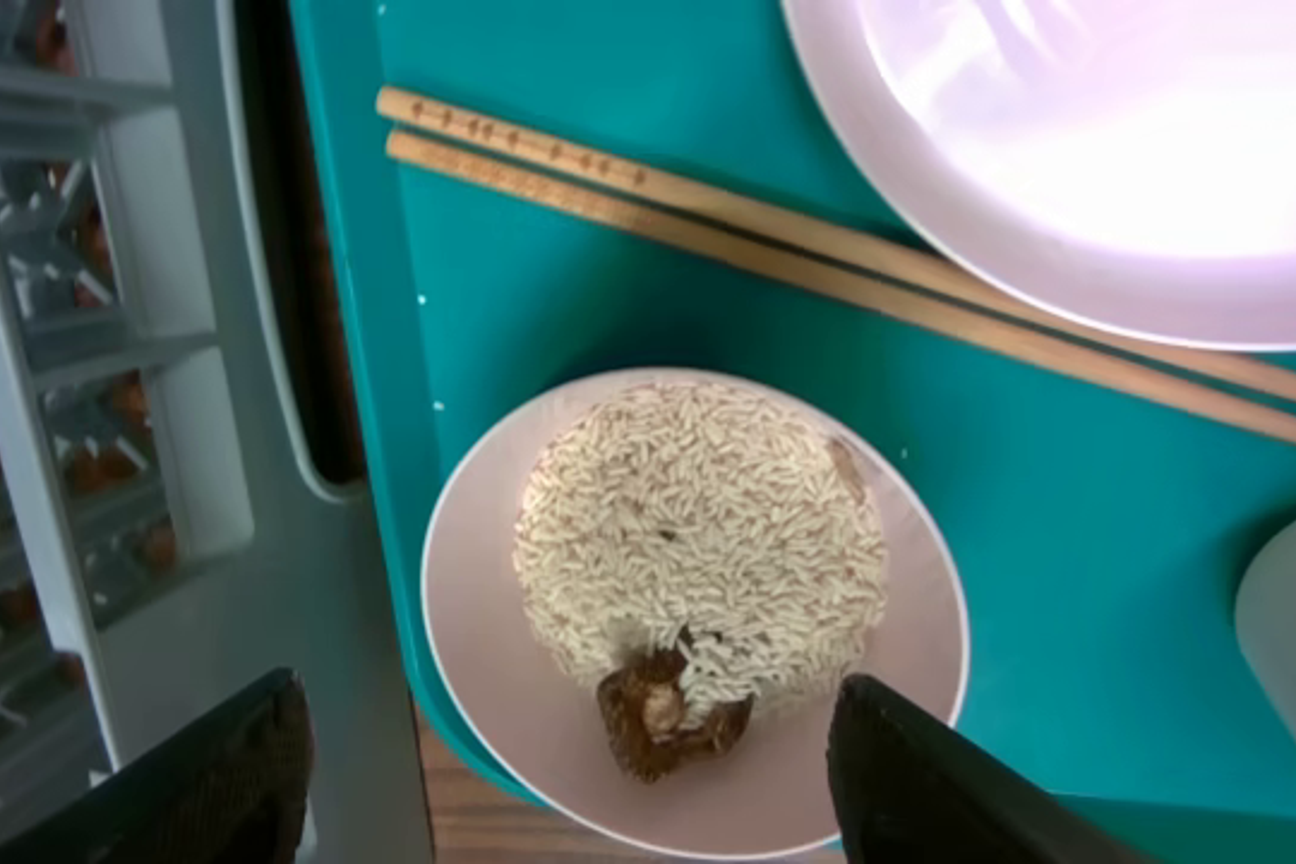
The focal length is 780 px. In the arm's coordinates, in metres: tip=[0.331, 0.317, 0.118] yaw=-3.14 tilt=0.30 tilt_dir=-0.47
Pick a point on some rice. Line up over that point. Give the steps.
Rice: pixel (699, 526)
Going straight down, the gripper lands at: (684, 449)
Error right in the image ≈ 0.005 m
Error up in the image ≈ -0.019 m
Image right, in the arm's axes = (cos(yaw), sin(yaw)) = (cos(-3.14), sin(-3.14)) = (-1.000, -0.002)
Image up, in the arm's axes = (-sin(yaw), cos(yaw)) = (0.002, -1.000)
Move = error right · image right + error up · image up = 0.005 · (-1.000, -0.002) + (-0.019) · (0.002, -1.000) = (-0.005, 0.019) m
Target = tip + move = (0.331, 0.317) + (-0.005, 0.019) = (0.326, 0.336) m
Distance to move = √((-0.005)² + 0.019²) = 0.01965 m
Lined up to begin with (within 0.02 m)? 0.01965 < 0.02, so yes
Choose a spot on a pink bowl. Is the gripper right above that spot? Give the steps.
Pink bowl: pixel (742, 807)
Going straight down, the gripper lands at: (684, 449)
Error right in the image ≈ 0.022 m
Error up in the image ≈ -0.079 m
Image right, in the arm's axes = (cos(yaw), sin(yaw)) = (cos(-3.14), sin(-3.14)) = (-1.000, -0.002)
Image up, in the arm's axes = (-sin(yaw), cos(yaw)) = (0.002, -1.000)
Move = error right · image right + error up · image up = 0.022 · (-1.000, -0.002) + (-0.079) · (0.002, -1.000) = (-0.022, 0.079) m
Target = tip + move = (0.331, 0.317) + (-0.022, 0.079) = (0.309, 0.396) m
Distance to move = √((-0.022)² + 0.079²) = 0.082 m
Lined up (within 0.02 m)? 0.082 ≥ 0.02, so no
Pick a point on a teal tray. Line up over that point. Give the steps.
Teal tray: pixel (1110, 502)
Going straight down, the gripper lands at: (684, 449)
Error right in the image ≈ 0.098 m
Error up in the image ≈ -0.006 m
Image right, in the arm's axes = (cos(yaw), sin(yaw)) = (cos(-3.14), sin(-3.14)) = (-1.000, -0.002)
Image up, in the arm's axes = (-sin(yaw), cos(yaw)) = (0.002, -1.000)
Move = error right · image right + error up · image up = 0.098 · (-1.000, -0.002) + (-0.006) · (0.002, -1.000) = (-0.098, 0.006) m
Target = tip + move = (0.331, 0.317) + (-0.098, 0.006) = (0.233, 0.323) m
Distance to move = √((-0.098)² + 0.006²) = 0.098 m
Lined up to begin with (within 0.02 m)? 0.098 ≥ 0.02, so no
